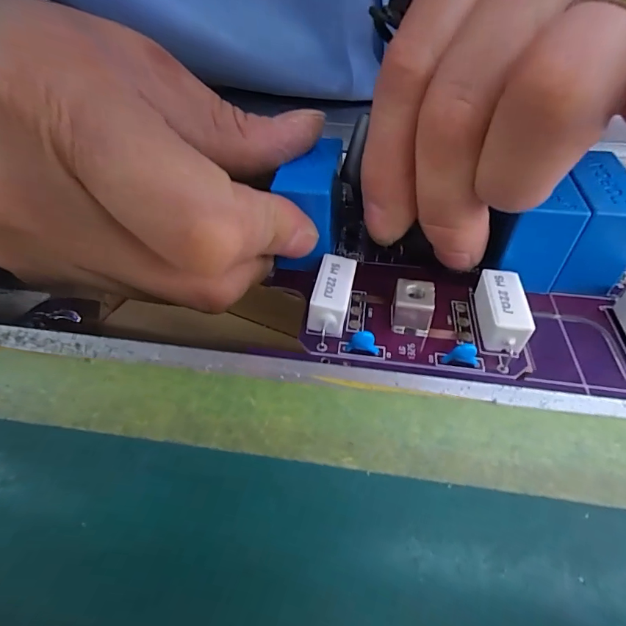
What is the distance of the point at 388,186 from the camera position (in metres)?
0.102

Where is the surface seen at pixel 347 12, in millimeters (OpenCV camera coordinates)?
(13, -111, 151)

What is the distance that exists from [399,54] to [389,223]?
3.9cm

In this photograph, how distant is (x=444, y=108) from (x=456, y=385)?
57mm

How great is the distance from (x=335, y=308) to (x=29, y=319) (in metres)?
0.178

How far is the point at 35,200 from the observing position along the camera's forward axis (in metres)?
0.082

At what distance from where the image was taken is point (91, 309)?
0.232m

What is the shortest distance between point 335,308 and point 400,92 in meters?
0.050

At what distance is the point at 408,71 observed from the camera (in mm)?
87

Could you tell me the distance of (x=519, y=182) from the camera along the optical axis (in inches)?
3.07

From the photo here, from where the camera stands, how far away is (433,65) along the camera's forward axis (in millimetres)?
84

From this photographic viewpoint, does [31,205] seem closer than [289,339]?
Yes

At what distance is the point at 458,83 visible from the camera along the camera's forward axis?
7.8cm

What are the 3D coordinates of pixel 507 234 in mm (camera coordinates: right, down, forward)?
(51, -21, 108)

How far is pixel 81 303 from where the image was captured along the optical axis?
227mm

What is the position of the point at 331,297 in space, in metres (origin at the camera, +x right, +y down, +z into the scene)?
(0.005, -0.004, 0.103)

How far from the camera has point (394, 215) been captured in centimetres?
10.7

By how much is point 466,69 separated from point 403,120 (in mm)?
17

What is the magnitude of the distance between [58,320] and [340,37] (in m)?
0.190
